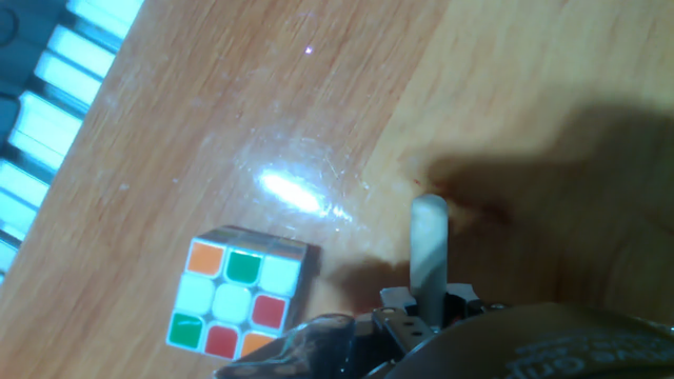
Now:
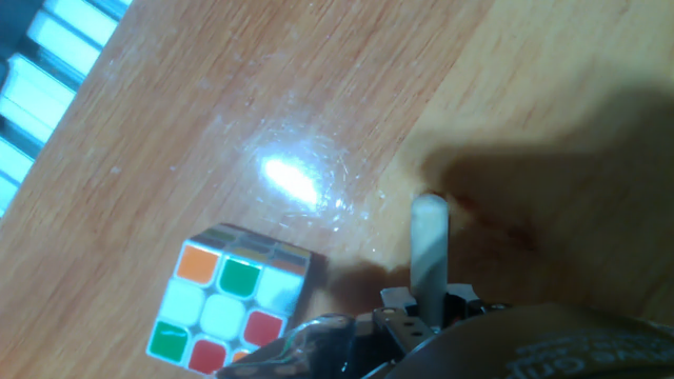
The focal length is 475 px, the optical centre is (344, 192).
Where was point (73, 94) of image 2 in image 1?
[80, 122]
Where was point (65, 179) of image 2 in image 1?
[79, 200]
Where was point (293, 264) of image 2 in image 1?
[291, 253]
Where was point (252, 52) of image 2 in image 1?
[237, 69]
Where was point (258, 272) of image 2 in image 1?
[259, 260]
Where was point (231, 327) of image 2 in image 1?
[240, 312]
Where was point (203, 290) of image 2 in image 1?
[212, 280]
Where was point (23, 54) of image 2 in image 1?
[32, 91]
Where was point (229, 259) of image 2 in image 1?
[232, 251]
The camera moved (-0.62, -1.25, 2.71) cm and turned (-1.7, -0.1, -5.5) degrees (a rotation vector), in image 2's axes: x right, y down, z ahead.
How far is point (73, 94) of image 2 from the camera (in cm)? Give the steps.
In image 1: (80, 122)
Lens distortion: small
Corrected for the turn = (80, 122) rotated by (1.7, 0.1, 5.5) degrees = (88, 83)
Shift in x = 88 - 73 = 15 px
Pixels from centre = 88 - 344 = -256 px
Depth = (focal length * move right - pixels from centre * move ahead) / shift = (475 * (-0.62) - (-256) * 2.71) / 15 = (-294.5 - (-693.76)) / 15 = 399.26 / 15 = 26.6 cm
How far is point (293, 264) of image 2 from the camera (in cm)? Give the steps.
In image 1: (291, 253)
Lens distortion: small
Corrected for the turn = (291, 253) rotated by (1.7, 0.1, 5.5) degrees = (287, 233)
Shift in y = 233 - 264 = -31 px
Pixels from centre = 233 - 192 = 41 px
Depth = (focal length * move down - pixels from centre * move ahead) / shift = (475 * (-1.25) - 41 * 2.71) / (-31) = (-593.75 - 111.11) / (-31) = -704.86 / (-31) = 22.7 cm
